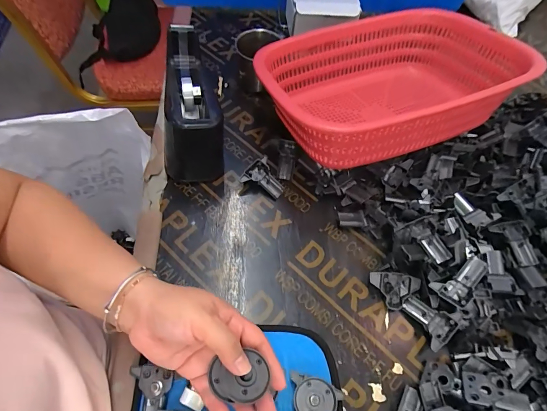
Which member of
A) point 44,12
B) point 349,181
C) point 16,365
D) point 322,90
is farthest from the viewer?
point 44,12

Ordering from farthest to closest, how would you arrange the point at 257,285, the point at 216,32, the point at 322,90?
the point at 216,32 > the point at 322,90 > the point at 257,285

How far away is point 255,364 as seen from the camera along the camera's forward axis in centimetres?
27.1

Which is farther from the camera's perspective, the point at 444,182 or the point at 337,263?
the point at 444,182

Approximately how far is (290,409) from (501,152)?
18.27 inches

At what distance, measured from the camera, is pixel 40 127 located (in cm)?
61.8

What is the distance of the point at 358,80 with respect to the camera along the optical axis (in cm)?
59.3

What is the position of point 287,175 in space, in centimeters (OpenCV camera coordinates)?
(2.0, -4.1, 48.7)

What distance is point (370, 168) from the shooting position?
0.506 m

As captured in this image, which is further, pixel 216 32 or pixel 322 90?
pixel 216 32

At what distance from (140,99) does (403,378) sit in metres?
0.996

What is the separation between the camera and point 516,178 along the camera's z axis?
0.464 m

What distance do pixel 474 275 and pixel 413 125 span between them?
0.189 metres

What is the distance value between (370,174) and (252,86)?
25.8cm

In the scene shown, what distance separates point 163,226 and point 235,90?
286mm

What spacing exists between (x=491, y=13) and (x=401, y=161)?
44.9 centimetres

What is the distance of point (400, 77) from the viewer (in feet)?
1.986

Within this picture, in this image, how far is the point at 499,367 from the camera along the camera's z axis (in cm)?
35.7

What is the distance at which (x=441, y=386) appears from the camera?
0.351m

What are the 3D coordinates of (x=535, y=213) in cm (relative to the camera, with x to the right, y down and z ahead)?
(33.4, 1.3, 44.1)

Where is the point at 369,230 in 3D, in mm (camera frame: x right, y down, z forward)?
(129, 35, 453)

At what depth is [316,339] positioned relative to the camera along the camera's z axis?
0.375 metres

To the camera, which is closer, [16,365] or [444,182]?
[16,365]
